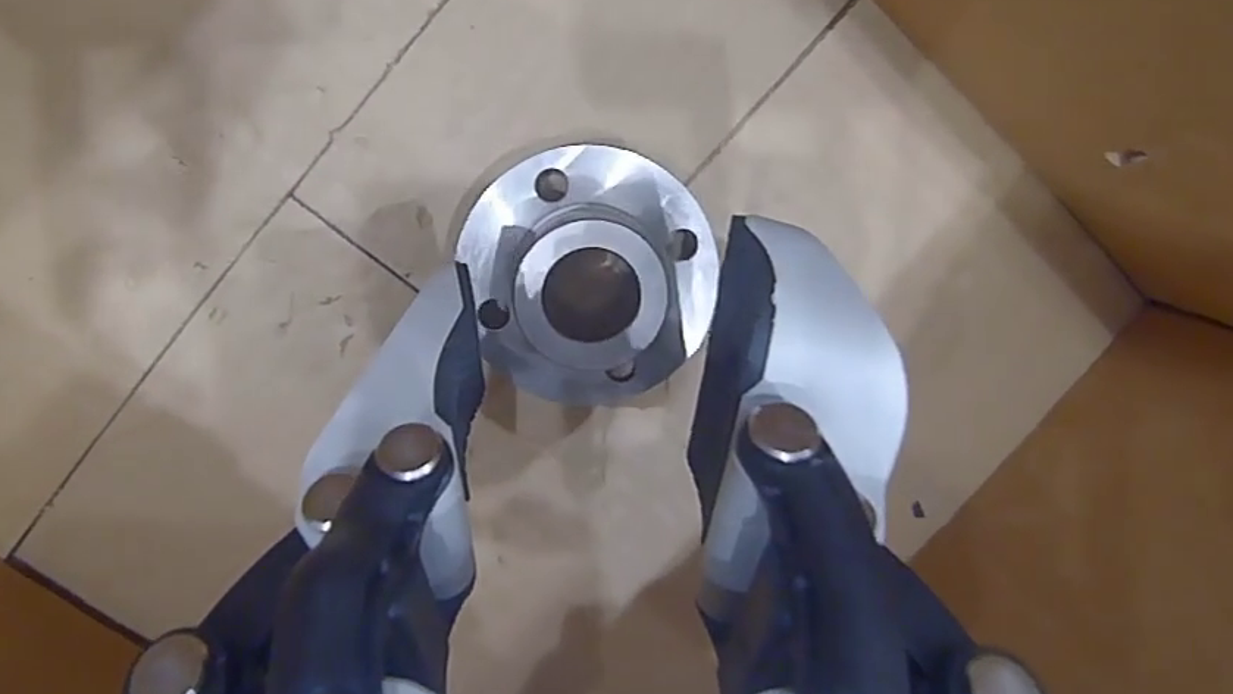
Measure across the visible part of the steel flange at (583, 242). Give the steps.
Physical span ≈ 5.3 cm
Edge pixels: (557, 148), (627, 398)
Span in the image = √((627 − 557)² + (398 − 148)²) = 260 px
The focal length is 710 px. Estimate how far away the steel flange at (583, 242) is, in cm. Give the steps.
Distance = focal length × physical span ÷ span in the image = 710 × 5.3 ÷ 260 = 14.5 cm
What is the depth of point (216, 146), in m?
0.14
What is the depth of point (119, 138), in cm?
13.9
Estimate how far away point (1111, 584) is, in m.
0.13
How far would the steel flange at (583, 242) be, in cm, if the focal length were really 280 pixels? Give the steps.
Distance = focal length × physical span ÷ span in the image = 280 × 5.3 ÷ 260 = 5.7 cm
